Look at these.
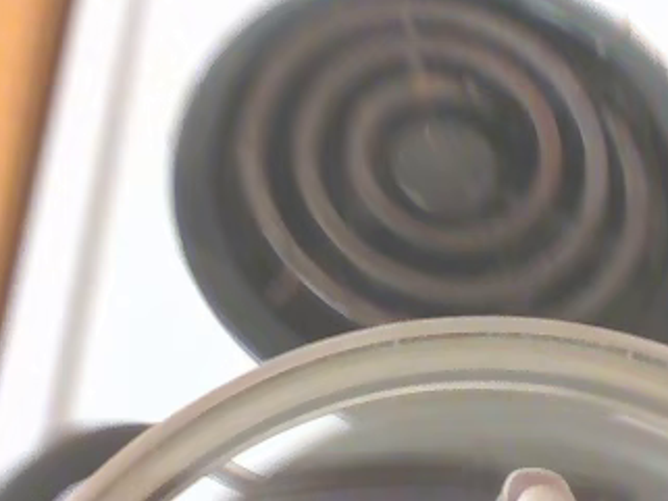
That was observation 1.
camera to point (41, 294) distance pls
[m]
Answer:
0.392
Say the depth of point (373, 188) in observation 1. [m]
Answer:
0.410
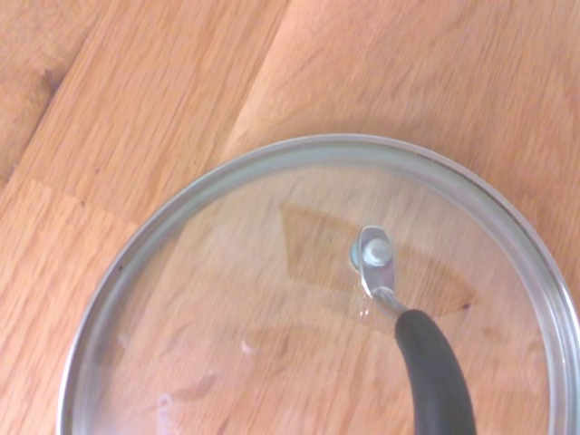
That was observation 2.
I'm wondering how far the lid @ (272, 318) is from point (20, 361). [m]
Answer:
0.070
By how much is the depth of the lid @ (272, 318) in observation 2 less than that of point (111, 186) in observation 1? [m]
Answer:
0.243
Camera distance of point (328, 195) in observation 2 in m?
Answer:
0.174
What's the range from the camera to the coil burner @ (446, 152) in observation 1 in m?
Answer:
0.420
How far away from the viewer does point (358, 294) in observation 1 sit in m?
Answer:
0.395
